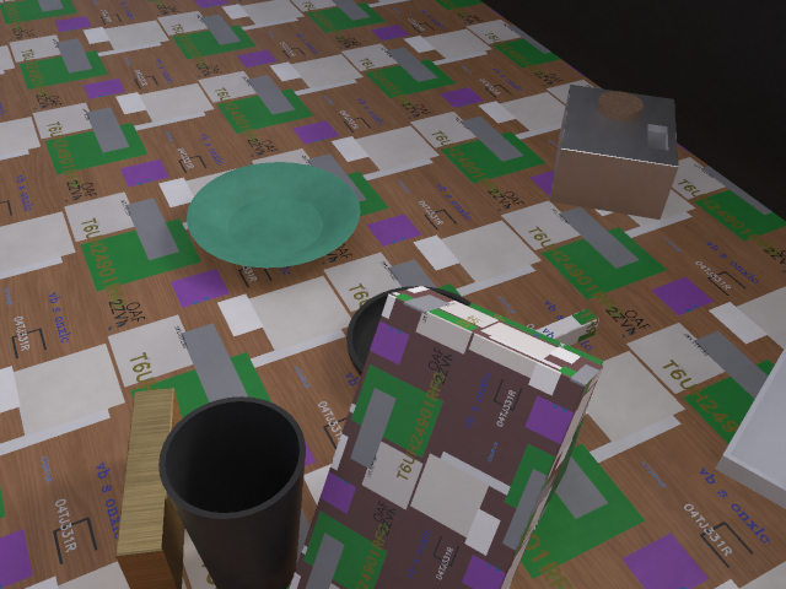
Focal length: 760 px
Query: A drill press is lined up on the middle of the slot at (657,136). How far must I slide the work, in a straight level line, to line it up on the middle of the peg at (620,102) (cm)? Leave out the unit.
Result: 5.3
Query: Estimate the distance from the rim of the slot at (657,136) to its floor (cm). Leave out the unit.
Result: 0.7
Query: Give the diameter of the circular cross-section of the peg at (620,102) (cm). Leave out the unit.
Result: 4.1
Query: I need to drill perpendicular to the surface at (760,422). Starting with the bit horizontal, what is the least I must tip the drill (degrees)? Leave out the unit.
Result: 90
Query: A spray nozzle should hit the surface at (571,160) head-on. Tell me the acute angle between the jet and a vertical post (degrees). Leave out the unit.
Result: 90
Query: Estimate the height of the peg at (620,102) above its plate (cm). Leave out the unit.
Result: 0.8
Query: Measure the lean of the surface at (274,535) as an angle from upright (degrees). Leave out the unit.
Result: 5
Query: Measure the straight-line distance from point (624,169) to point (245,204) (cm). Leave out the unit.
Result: 33.6
